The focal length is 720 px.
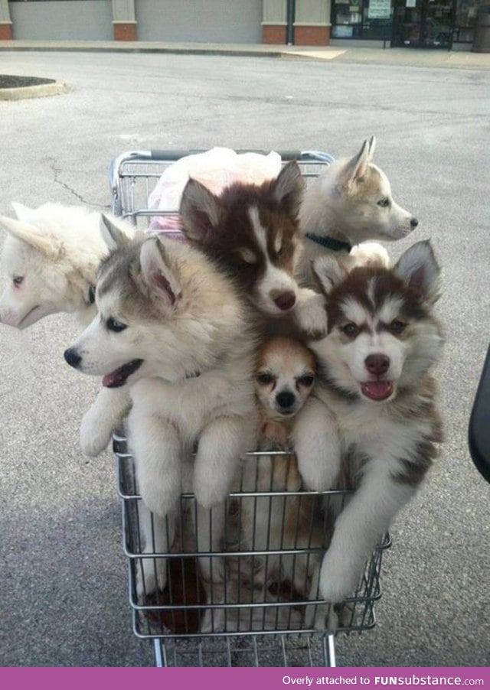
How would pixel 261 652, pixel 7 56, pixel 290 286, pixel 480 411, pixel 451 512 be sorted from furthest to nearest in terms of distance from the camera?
pixel 7 56
pixel 451 512
pixel 261 652
pixel 290 286
pixel 480 411

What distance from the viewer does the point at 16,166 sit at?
27.4 ft

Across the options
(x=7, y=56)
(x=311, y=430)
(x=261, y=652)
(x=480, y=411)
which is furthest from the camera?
(x=7, y=56)

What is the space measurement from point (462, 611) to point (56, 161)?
7.34 meters

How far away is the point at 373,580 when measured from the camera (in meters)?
2.05

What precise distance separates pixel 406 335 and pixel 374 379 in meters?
0.16

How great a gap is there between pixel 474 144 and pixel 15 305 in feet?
28.4

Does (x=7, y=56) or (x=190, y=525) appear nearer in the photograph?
(x=190, y=525)

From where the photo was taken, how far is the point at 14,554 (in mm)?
2979

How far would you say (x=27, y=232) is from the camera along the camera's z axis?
234 centimetres

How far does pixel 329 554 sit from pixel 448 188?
260 inches

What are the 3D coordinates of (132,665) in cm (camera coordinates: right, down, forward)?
(-40, 113, 254)

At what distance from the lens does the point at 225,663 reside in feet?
8.29

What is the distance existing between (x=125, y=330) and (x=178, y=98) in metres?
12.9

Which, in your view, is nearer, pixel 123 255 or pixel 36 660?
pixel 123 255

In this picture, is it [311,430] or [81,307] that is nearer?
[311,430]

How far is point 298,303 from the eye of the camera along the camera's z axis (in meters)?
2.12

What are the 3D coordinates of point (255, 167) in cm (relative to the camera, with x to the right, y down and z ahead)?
(4, -74, 303)

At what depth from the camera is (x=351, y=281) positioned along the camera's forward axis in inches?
74.8

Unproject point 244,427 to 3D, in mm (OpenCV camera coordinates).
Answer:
(-1, 215, 1885)

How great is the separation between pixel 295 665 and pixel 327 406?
3.67ft

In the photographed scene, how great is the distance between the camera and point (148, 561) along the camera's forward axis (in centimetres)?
212

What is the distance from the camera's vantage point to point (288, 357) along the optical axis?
1.89m
